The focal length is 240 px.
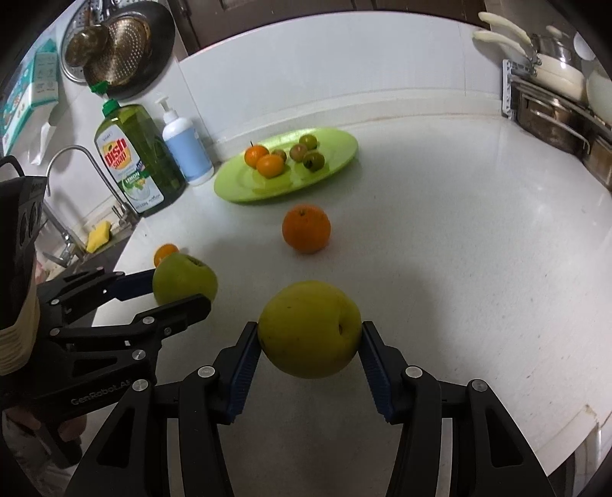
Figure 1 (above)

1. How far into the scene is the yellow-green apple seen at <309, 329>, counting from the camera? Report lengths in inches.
About 3.8 inches.
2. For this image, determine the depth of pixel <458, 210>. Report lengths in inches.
Approximately 7.9 inches.
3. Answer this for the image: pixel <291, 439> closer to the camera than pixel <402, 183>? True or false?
True.
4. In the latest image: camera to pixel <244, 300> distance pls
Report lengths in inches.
7.6 inches.
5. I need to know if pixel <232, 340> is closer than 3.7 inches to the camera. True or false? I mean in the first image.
False.
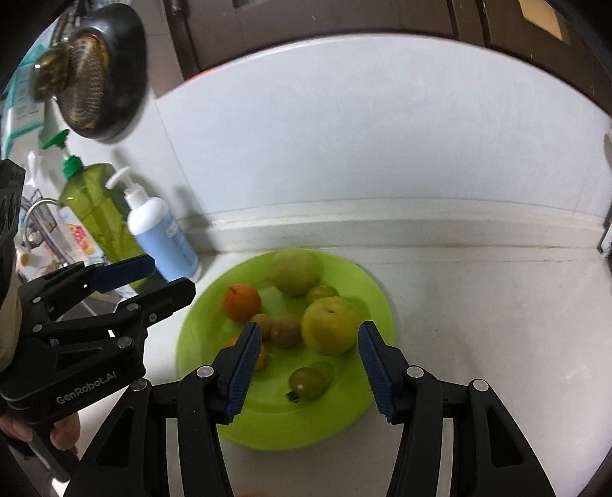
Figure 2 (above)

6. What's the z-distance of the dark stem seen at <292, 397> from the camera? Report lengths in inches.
The dark stem seen at <292, 397> sits about 6.4 inches away.
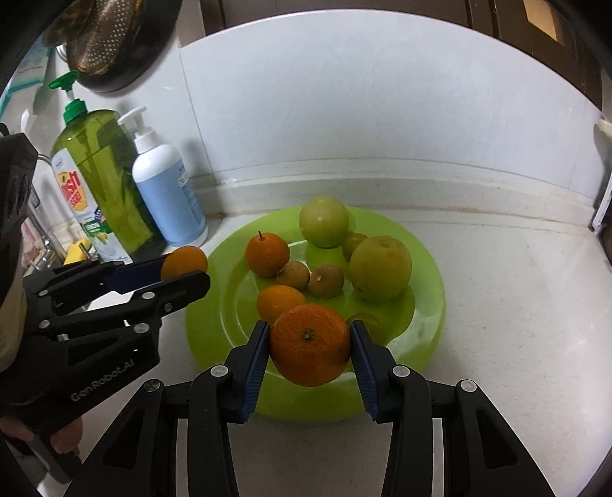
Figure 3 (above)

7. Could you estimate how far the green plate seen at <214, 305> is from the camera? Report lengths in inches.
The green plate seen at <214, 305> sits about 7.6 inches away.
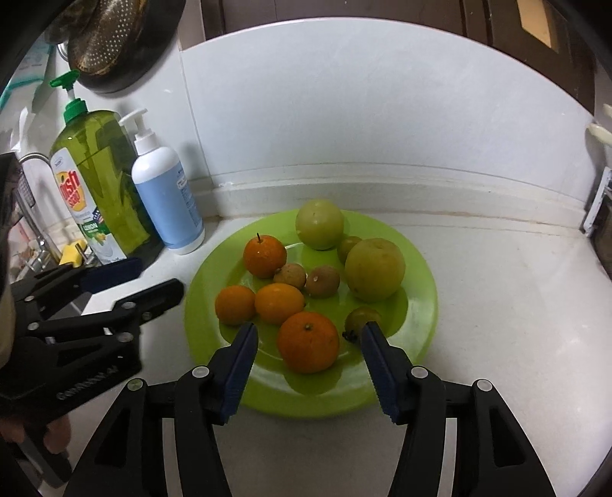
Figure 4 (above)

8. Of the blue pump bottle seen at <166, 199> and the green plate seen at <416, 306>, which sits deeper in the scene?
The blue pump bottle is more distant.
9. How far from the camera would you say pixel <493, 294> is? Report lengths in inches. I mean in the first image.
Estimated at 5.4 inches.
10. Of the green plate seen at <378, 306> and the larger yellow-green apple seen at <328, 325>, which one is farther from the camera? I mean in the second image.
The green plate is deeper.
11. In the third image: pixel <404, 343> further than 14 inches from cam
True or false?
False.
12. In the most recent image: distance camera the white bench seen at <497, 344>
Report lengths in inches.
5.9 inches or so.
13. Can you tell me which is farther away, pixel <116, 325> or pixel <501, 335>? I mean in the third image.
I'd go with pixel <501, 335>.
